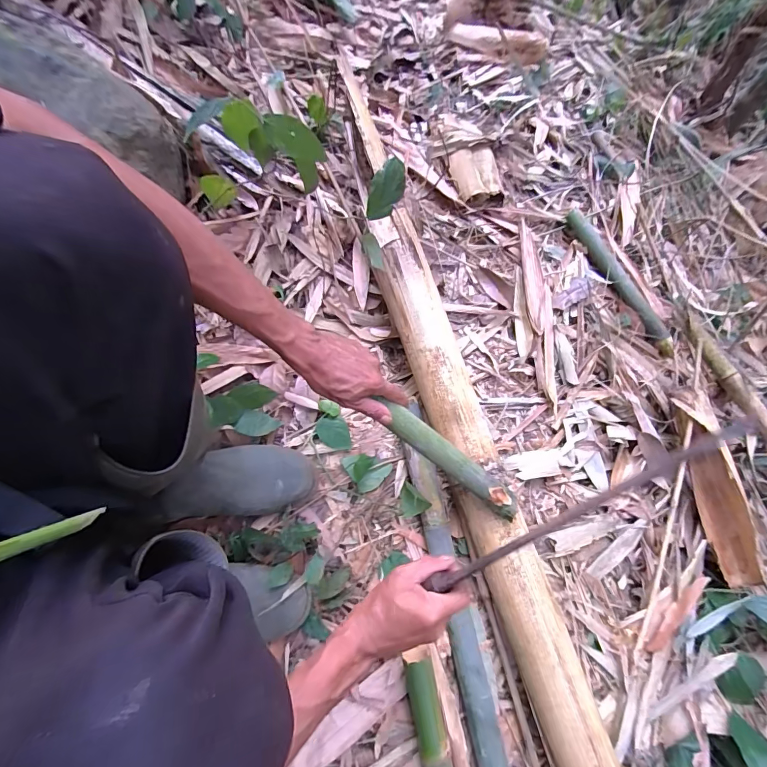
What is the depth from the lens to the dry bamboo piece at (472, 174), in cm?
90.3
